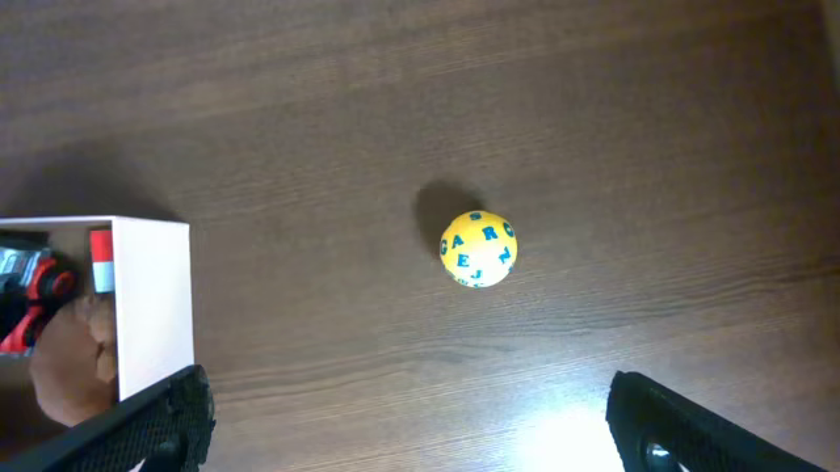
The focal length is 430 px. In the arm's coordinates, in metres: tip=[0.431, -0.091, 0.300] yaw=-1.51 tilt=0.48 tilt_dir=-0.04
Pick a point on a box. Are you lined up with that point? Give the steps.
Box: at (152, 295)
Going straight down, the gripper lands at: (401, 288)
Offset right in the image ≈ -0.195 m
Offset up in the image ≈ -0.001 m
Image right, in the arm's axes = (cos(yaw), sin(yaw)) = (cos(-1.51), sin(-1.51)) = (0.061, -0.998)
Image up, in the arm's axes = (-sin(yaw), cos(yaw)) = (0.998, 0.061)
Move = offset right · image right + offset up · image up = -0.195 · (0.061, -0.998) + (-0.001) · (0.998, 0.061) = (-0.013, 0.195) m
Goal = tip + move = (0.431, -0.091) + (-0.013, 0.195) = (0.418, 0.104) m
Length of the move = √((-0.013)² + 0.195²) = 0.195 m
Lined up (within 0.02 m)? 0.195 ≥ 0.02, so no
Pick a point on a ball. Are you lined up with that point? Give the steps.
Ball: at (479, 248)
Going straight down, the gripper lands at: (401, 288)
Offset right in the image ≈ 0.062 m
Offset up in the image ≈ 0.037 m
Image right, in the arm's axes = (cos(yaw), sin(yaw)) = (cos(-1.51), sin(-1.51)) = (0.061, -0.998)
Image up, in the arm's axes = (-sin(yaw), cos(yaw)) = (0.998, 0.061)
Move = offset right · image right + offset up · image up = 0.062 · (0.061, -0.998) + 0.037 · (0.998, 0.061) = (0.041, -0.060) m
Goal = tip + move = (0.431, -0.091) + (0.041, -0.060) = (0.472, -0.151) m
Length of the move = √(0.041² + (-0.060)²) = 0.073 m
Lined up (within 0.02 m)? 0.073 ≥ 0.02, so no
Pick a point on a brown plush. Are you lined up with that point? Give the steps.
Brown plush: at (74, 358)
Going straight down, the gripper lands at: (401, 288)
Offset right in the image ≈ -0.250 m
Offset up in the image ≈ -0.049 m
Image right, in the arm's axes = (cos(yaw), sin(yaw)) = (cos(-1.51), sin(-1.51)) = (0.061, -0.998)
Image up, in the arm's axes = (-sin(yaw), cos(yaw)) = (0.998, 0.061)
Move = offset right · image right + offset up · image up = -0.250 · (0.061, -0.998) + (-0.049) · (0.998, 0.061) = (-0.064, 0.247) m
Goal = tip + move = (0.431, -0.091) + (-0.064, 0.247) = (0.367, 0.156) m
Length of the move = √((-0.064)² + 0.247²) = 0.255 m
Lined up (within 0.02 m)? 0.255 ≥ 0.02, so no
